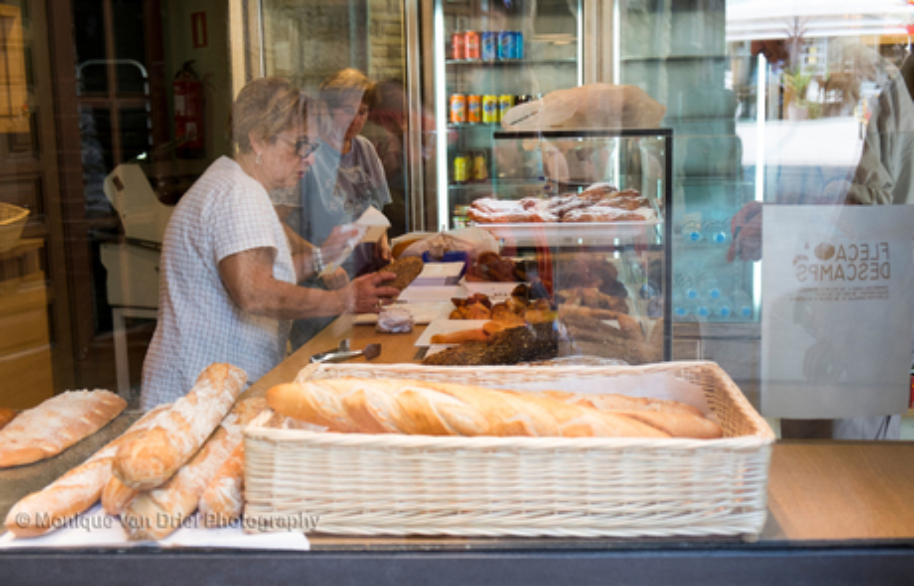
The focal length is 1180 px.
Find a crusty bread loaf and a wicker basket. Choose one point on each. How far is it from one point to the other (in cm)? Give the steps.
Crusty bread loaf: at (442, 410), depth ~ 128.2 cm
Wicker basket: at (515, 469), depth ~ 125.1 cm
Offset in the image plane ~ 9.9 cm
Depth offset = 128.2 - 125.1 = 3.1 cm
Total distance = sqrt(offset in the image plane**2 + depth offset**2) = sqrt(9.9**2 + 3.1**2) = 10.4 cm
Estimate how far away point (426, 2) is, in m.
1.820
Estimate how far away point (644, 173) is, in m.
1.661
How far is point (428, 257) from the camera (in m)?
1.746
